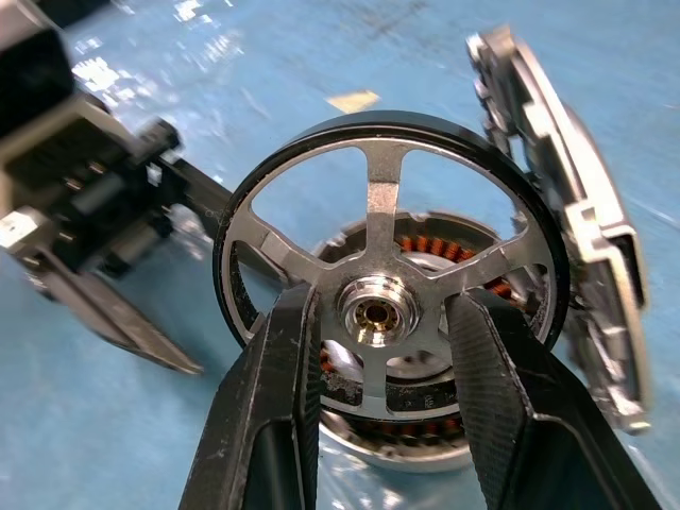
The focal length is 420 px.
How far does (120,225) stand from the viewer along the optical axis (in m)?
0.172

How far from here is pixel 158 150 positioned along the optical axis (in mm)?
176

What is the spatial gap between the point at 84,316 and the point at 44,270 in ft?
0.071

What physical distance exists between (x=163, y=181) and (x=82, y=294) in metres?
0.061

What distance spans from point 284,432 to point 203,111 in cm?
29.4

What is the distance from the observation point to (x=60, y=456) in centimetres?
17.9

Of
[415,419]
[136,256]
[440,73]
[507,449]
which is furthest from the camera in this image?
[440,73]

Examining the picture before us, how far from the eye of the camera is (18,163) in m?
0.149

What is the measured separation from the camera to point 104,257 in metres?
0.172

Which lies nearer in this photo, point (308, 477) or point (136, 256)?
point (308, 477)

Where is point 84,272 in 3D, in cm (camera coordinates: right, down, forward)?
(-9.2, 0.6, 15.2)

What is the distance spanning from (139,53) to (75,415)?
338 mm

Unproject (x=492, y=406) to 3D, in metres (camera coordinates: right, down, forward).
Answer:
(0.026, 0.025, 0.070)

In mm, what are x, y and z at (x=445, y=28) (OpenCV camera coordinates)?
(81, -169, 306)

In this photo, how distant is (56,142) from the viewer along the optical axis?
15.7cm

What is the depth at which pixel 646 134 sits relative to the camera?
21.2 centimetres

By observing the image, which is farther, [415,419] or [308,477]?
[415,419]

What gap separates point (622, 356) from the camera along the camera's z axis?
0.082m

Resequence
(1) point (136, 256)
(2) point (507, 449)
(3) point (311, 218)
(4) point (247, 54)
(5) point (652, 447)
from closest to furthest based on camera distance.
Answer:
(2) point (507, 449) → (5) point (652, 447) → (1) point (136, 256) → (3) point (311, 218) → (4) point (247, 54)

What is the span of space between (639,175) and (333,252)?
170mm

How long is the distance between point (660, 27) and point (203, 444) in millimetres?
341

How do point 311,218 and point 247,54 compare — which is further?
point 247,54

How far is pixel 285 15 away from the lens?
1.220 feet
